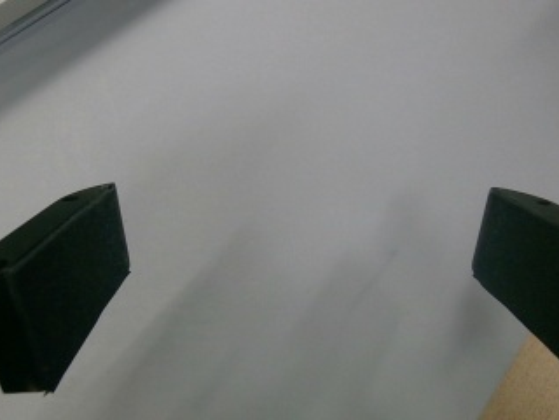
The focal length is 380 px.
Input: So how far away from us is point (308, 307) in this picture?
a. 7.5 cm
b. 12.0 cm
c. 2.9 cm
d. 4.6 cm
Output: b
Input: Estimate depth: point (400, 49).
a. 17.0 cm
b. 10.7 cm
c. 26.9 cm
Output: a
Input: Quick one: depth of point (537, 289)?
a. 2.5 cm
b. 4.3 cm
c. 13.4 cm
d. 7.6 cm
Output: d
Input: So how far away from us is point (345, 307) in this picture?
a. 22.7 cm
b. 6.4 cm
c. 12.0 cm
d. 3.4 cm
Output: c
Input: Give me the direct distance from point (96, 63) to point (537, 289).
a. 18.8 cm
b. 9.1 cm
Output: a
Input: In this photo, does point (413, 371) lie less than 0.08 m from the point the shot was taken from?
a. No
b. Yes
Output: a
